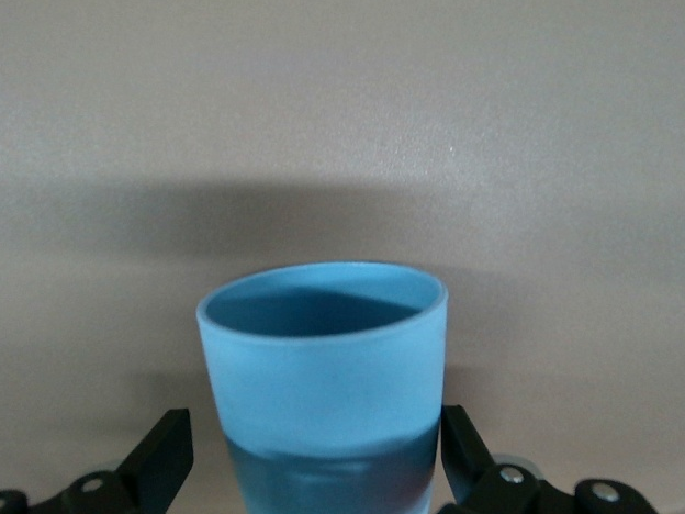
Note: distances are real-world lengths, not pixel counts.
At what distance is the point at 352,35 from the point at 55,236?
0.138m

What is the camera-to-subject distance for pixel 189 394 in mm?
175

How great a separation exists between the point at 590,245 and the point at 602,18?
3.24 inches

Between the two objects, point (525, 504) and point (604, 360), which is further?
point (604, 360)

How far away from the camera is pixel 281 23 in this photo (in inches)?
6.06

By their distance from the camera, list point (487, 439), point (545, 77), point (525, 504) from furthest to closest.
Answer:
point (487, 439)
point (545, 77)
point (525, 504)

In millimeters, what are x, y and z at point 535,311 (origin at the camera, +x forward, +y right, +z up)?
(167, 76, -21)

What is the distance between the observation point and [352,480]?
11.9cm

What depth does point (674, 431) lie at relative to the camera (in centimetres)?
17.2

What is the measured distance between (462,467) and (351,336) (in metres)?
0.053

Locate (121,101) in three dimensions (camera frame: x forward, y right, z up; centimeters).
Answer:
(15.9, -8.3, 5.8)

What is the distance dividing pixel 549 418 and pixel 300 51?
17.5 cm

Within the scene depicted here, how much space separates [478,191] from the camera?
0.161 meters

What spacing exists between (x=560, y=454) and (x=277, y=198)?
15.7 centimetres

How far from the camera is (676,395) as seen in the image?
0.558 feet

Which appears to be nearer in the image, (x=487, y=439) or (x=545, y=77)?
(x=545, y=77)

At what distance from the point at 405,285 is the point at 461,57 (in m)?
0.086

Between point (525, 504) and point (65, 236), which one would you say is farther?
point (65, 236)

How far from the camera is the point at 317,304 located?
166 mm

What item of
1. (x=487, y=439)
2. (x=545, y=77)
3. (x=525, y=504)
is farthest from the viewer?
(x=487, y=439)

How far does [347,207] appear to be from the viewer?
16.3cm

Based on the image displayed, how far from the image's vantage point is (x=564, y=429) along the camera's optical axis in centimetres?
17.3

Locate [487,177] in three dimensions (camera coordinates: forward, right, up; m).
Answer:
(0.160, 0.055, 0.030)
